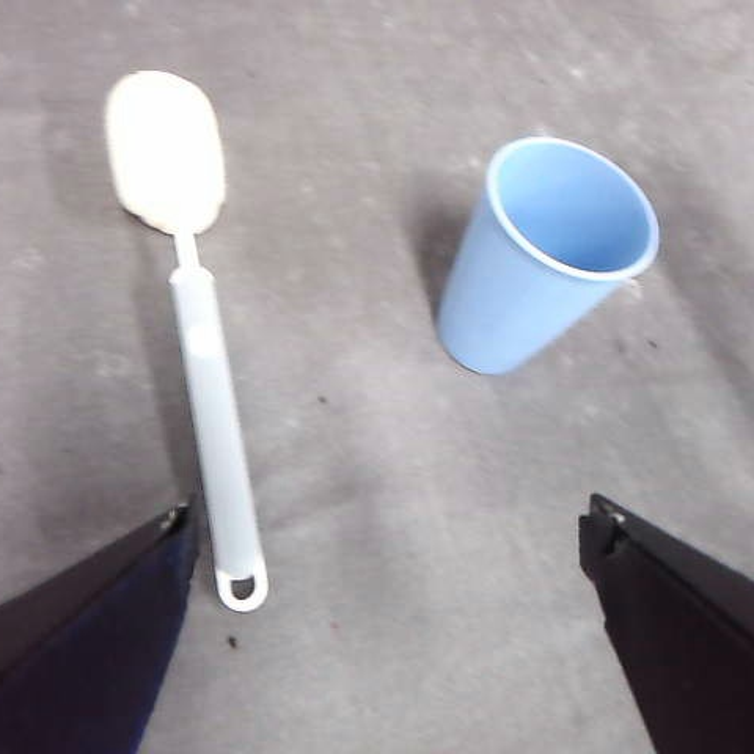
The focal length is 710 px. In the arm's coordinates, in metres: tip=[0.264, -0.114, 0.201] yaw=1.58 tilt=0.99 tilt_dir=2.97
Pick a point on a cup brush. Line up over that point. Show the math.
Cup brush: at (200, 362)
Going straight down, the gripper lands at: (264, 709)
Offset right in the picture ≈ -0.048 m
Offset up in the picture ≈ 0.142 m
Picture right, in the arm's axes = (cos(yaw), sin(yaw)) = (cos(1.58), sin(1.58)) = (-0.009, 1.000)
Picture up, in the arm's axes = (-sin(yaw), cos(yaw)) = (-1.000, -0.009)
Move = offset right * picture right + offset up * picture up = -0.048 * (-0.009, 1.000) + 0.142 * (-1.000, -0.009) = (-0.142, -0.049) m
New position = tip + move = (0.264, -0.114) + (-0.142, -0.049) = (0.122, -0.163) m
Length of the move = sqrt((-0.142)^2 + (-0.049)^2) = 0.150 m
Lined up to begin with (within 0.02 m)? 0.150 >= 0.02, so no
